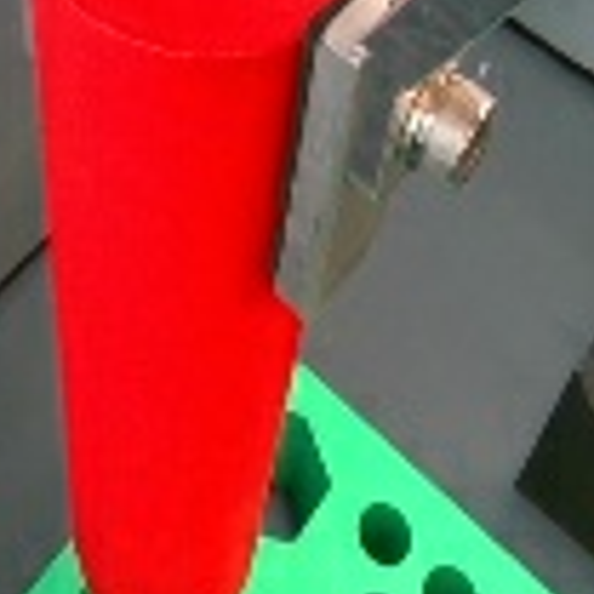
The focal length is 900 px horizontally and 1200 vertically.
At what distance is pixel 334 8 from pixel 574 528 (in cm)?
36.3

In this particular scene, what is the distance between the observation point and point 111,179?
131 millimetres

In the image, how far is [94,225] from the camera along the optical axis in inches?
5.46

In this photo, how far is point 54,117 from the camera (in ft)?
0.439

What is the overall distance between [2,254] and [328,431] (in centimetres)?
19.4

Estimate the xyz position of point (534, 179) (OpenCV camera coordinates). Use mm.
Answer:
(138, -52, 567)

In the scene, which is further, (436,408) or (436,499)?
(436,408)

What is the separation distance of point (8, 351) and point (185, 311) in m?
0.330

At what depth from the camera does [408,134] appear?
124 millimetres

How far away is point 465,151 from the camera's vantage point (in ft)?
0.405

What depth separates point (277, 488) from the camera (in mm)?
437

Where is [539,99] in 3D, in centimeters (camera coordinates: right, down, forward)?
(15.0, -9.3, 60.2)

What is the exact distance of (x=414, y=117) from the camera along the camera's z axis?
12.3cm

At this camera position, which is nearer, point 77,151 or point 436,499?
point 77,151

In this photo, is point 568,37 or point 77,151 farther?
point 568,37

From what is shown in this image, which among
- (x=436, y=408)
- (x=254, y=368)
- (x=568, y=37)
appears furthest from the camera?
(x=568, y=37)

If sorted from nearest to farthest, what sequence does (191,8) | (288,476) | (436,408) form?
(191,8), (288,476), (436,408)

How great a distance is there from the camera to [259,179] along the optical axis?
0.133 meters

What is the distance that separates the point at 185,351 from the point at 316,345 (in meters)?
0.332

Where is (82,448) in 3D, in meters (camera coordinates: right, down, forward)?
(-0.046, 0.024, 0.188)

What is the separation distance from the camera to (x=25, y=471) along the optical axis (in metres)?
0.417

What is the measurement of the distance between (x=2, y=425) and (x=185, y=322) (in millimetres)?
309

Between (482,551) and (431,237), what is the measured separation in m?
0.183
